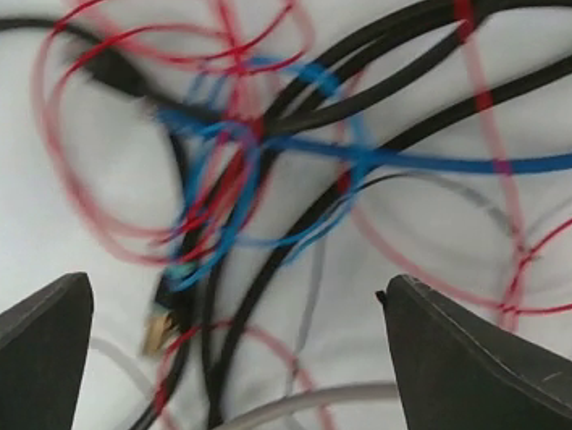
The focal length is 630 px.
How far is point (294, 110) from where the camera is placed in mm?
248

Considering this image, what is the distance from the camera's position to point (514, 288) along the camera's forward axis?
0.249 metres

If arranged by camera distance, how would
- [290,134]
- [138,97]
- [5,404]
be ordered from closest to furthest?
1. [5,404]
2. [290,134]
3. [138,97]

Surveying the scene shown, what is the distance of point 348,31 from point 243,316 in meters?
0.121

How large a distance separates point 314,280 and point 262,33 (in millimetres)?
103

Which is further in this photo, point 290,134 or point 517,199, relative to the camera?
point 517,199

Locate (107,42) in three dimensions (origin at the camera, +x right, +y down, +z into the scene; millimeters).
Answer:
(-74, -71, 256)

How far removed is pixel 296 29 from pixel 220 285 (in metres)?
0.109

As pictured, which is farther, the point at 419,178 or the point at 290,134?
the point at 419,178

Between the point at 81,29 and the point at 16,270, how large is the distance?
109 mm

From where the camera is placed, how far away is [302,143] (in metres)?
0.243

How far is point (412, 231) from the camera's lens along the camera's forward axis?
254 millimetres

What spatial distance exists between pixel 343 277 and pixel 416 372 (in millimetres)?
130

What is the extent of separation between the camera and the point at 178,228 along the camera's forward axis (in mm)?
247

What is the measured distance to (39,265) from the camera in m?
0.270

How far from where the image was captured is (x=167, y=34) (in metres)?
0.262

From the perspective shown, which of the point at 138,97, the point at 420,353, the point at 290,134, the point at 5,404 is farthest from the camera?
the point at 138,97

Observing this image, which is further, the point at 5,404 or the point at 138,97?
the point at 138,97

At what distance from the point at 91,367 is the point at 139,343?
0.99 inches

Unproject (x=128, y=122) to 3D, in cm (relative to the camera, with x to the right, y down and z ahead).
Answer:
(-6.7, -3.9, 26.5)

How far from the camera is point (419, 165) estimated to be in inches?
9.36

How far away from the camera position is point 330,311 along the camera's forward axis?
0.258 m

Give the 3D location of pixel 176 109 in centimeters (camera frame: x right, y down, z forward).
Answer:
(-4.2, -4.1, 24.2)
